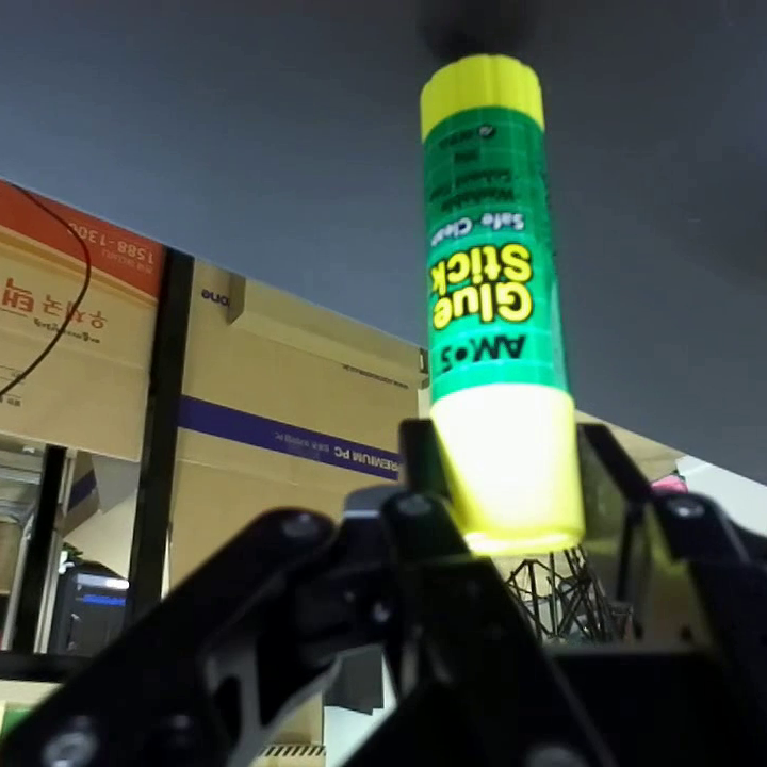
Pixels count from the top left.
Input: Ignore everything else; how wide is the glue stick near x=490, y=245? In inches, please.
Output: 1.1
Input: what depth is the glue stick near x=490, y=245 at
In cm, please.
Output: 16.7
